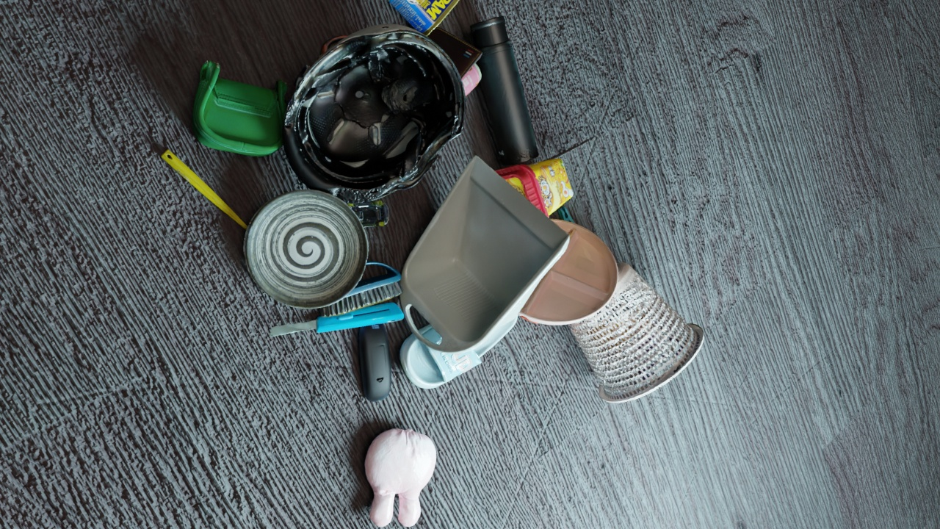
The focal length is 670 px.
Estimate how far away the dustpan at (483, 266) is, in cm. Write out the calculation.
Edge pixels: (524, 197), (421, 341)
True size parallel to the image plane ≈ 27.9 cm
Size in the image = √((524 − 421)² + (341 − 197)²) = 177 px
Depth = focal length × true size / size in the image = 670 × 27.9 / 177 = 105.6 cm
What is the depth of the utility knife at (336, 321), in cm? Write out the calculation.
Edge pixels: (270, 336), (401, 310)
True size parallel to the image plane ≈ 21.0 cm
Size in the image = √((401 − 270)² + (336 − 310)²) = 134 px
Depth = focal length × true size / size in the image = 670 × 21.0 / 134 = 105.0 cm
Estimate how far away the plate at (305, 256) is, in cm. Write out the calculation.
Edge pixels: (243, 249), (368, 249)
True size parallel to the image plane ≈ 18.5 cm
Size in the image = 368 − 243 = 125 px
Depth = focal length × true size / size in the image = 670 × 18.5 / 125 = 99.2 cm
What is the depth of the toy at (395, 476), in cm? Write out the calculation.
Edge pixels: (403, 429), (403, 526)
True size parallel to the image plane ≈ 16.0 cm
Size in the image = 526 − 429 = 97 px
Depth = focal length × true size / size in the image = 670 × 16.0 / 97 = 110.5 cm
